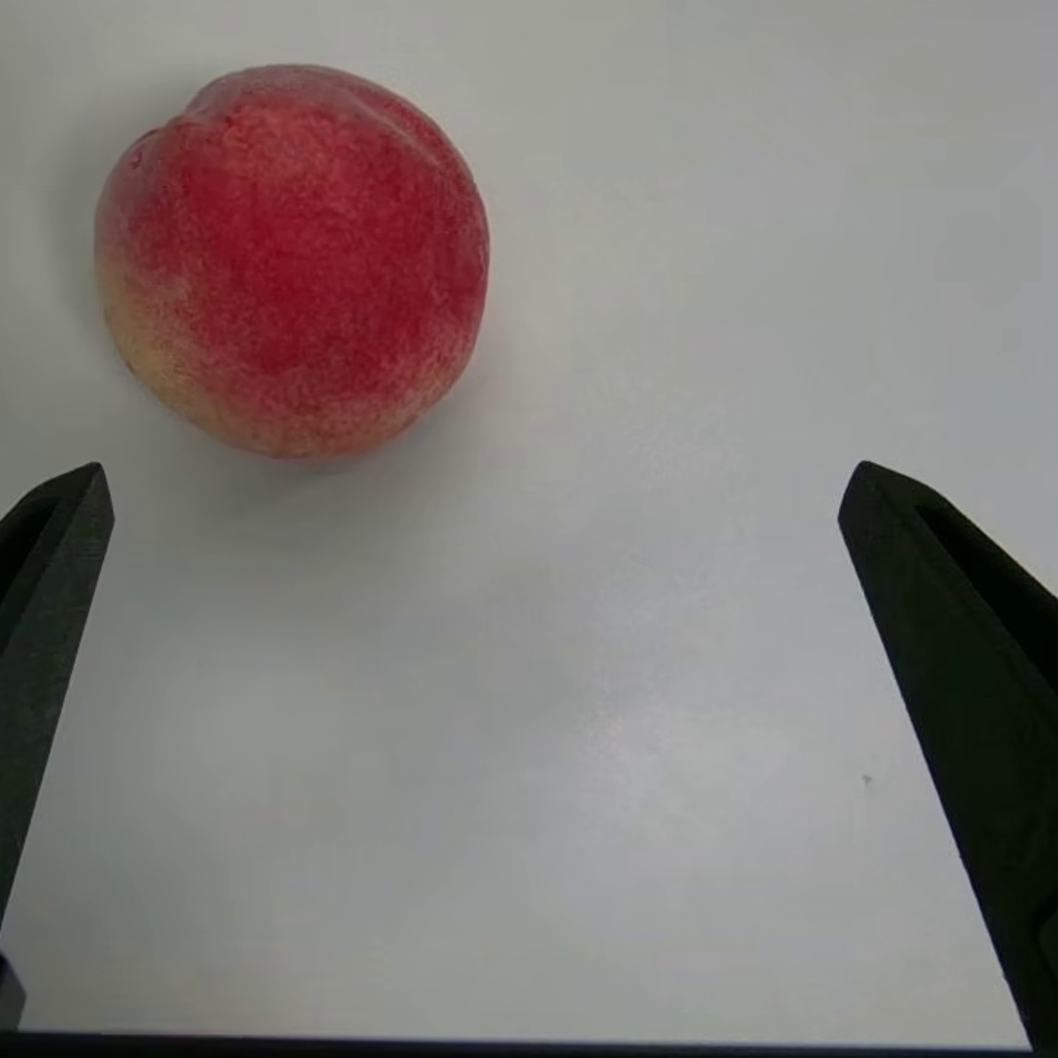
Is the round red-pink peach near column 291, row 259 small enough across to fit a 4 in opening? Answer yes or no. yes
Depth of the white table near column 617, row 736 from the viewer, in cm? It's about 23.9 cm away.
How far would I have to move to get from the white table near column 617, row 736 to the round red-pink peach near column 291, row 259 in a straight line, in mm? I'd say 148 mm.
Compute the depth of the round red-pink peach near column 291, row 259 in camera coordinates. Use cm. It's about 14.9 cm away.
